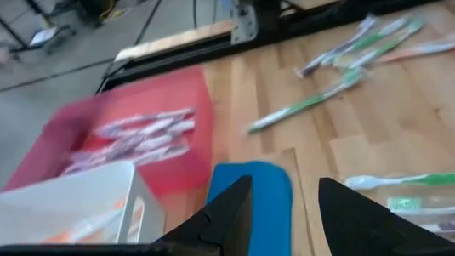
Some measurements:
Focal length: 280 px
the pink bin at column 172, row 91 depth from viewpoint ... 461 mm
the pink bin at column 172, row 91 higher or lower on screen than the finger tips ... Higher
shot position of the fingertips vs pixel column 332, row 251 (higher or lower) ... Higher
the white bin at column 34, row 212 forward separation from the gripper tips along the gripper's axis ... 178 mm
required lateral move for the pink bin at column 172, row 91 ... Left
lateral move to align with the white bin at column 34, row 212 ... Left 280 mm
